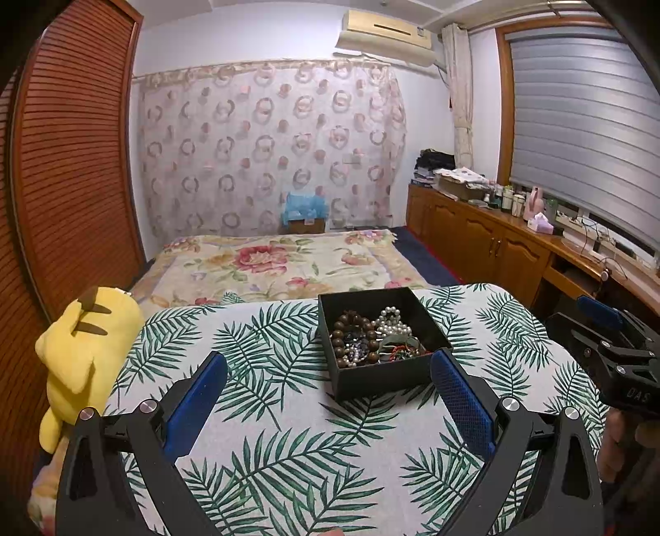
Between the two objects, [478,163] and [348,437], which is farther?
[478,163]

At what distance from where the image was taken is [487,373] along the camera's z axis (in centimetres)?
27.0

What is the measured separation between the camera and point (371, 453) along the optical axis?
195 millimetres

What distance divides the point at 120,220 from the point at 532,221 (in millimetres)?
2121

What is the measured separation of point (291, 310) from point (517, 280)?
1367 mm

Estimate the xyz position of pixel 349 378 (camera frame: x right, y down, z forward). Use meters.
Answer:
(0.018, 0.092, 0.227)

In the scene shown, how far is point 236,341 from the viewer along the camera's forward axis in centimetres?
31.9

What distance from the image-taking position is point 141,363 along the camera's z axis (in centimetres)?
26.4

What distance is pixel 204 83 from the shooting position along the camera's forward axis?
1.366 m

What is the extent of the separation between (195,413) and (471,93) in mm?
2534

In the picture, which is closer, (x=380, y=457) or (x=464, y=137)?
(x=380, y=457)

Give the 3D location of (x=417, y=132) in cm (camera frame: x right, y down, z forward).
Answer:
(80.3, -135.5, 193.6)

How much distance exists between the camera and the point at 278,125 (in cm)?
171.8

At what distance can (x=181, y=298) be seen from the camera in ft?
2.751

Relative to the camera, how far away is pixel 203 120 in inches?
60.14

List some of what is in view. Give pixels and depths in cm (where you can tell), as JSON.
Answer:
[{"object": "black open box", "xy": [387, 377], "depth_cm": 23.9}, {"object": "white pearl string", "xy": [392, 324]}, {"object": "leaf-print cloth", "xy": [288, 445], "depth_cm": 20.2}, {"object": "floral bedspread", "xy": [268, 259], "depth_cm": 119.1}, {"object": "yellow plush toy", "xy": [86, 351]}]

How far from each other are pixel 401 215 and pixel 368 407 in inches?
90.49
